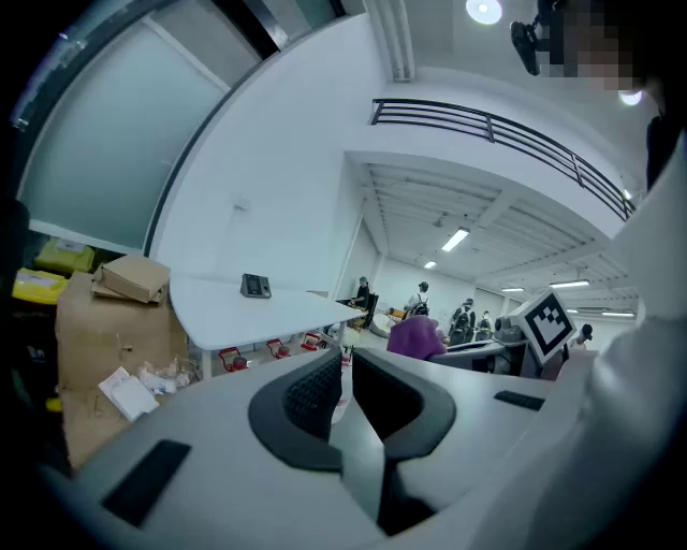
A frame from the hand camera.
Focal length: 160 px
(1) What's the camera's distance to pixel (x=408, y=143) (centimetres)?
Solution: Seen from the camera, pixel (x=408, y=143) lies at a depth of 142.5 centimetres.
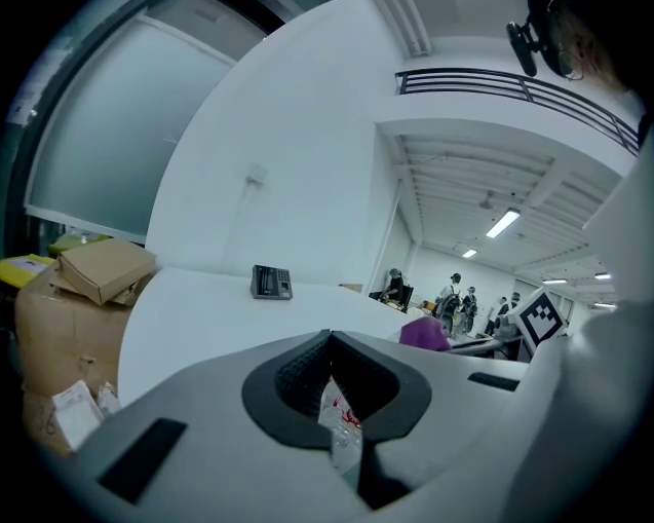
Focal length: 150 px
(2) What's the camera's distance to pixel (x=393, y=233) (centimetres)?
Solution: Seen from the camera, pixel (x=393, y=233) lies at a depth of 319.3 centimetres.
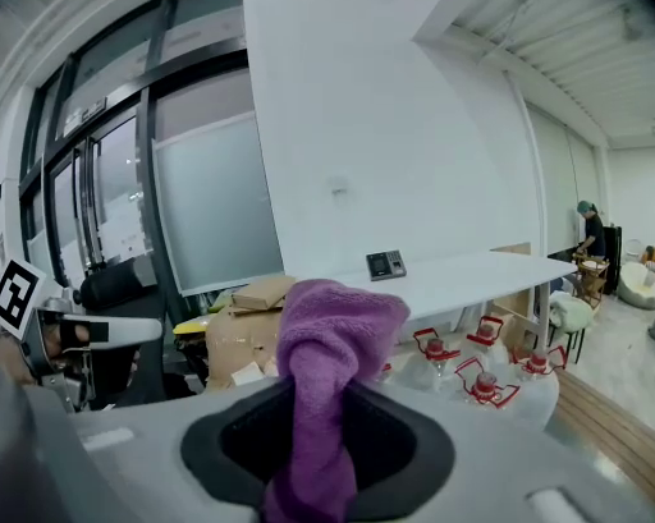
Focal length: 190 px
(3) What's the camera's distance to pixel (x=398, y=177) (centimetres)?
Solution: Seen from the camera, pixel (x=398, y=177) lies at a depth of 109.8 centimetres.
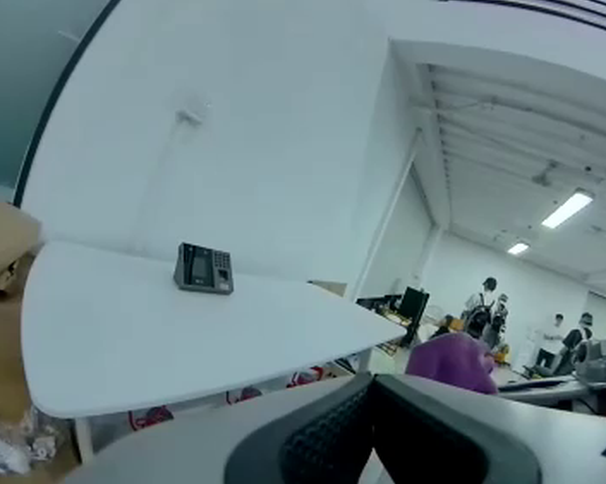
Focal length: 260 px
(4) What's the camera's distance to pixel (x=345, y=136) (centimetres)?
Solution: Seen from the camera, pixel (x=345, y=136) lies at a depth of 152.9 centimetres.
